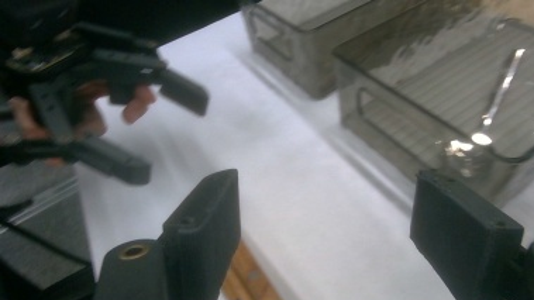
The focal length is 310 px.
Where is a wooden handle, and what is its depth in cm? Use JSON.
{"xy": [254, 279], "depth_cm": 19.7}
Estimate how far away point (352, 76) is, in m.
0.230
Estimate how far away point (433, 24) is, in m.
0.286
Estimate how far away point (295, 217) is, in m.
0.241
